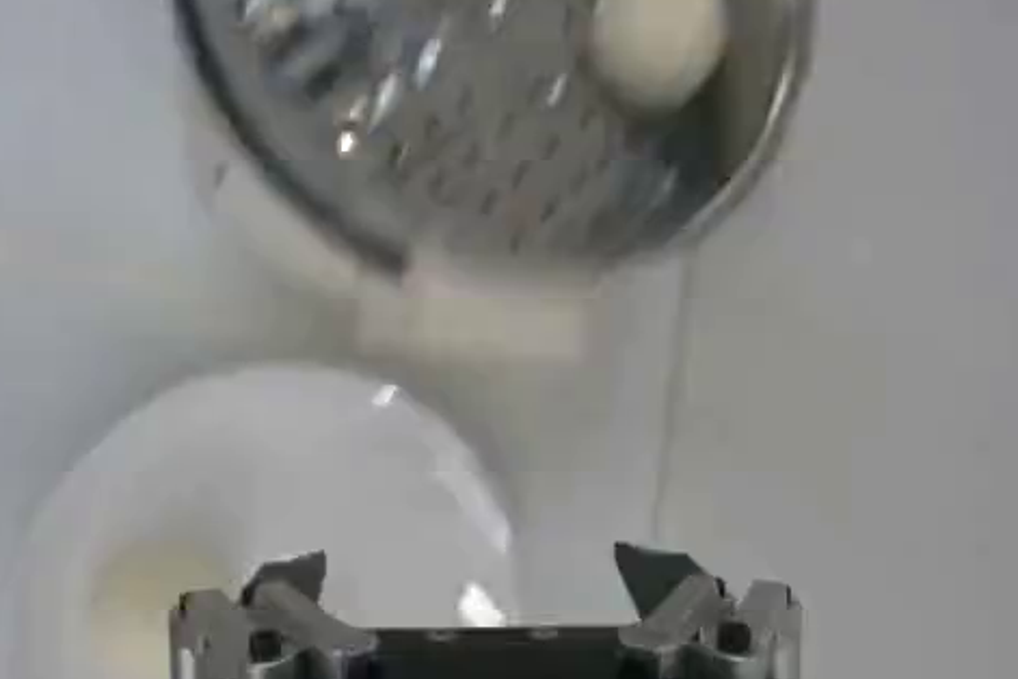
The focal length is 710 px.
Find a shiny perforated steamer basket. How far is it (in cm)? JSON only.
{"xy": [424, 163], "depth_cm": 33.7}
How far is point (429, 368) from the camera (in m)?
0.491
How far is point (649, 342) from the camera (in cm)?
55.9
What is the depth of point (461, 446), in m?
0.468
